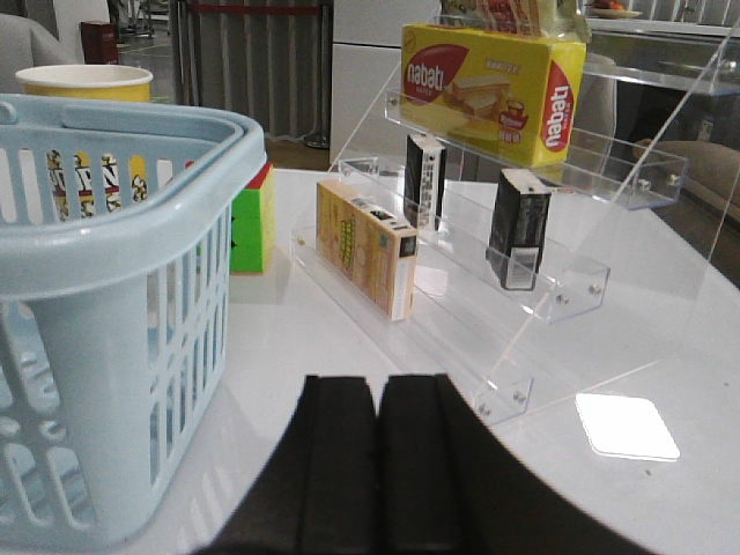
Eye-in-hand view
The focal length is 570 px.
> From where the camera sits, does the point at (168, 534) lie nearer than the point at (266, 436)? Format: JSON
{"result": true}
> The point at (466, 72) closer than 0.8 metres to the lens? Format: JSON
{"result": true}
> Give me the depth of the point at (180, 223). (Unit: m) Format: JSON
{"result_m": 0.218}
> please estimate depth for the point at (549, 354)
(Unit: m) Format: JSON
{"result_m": 0.476}
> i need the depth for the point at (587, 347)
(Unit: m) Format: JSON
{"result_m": 0.490}
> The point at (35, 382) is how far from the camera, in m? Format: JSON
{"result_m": 0.233}
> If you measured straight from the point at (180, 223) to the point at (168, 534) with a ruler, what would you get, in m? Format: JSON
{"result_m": 0.185}
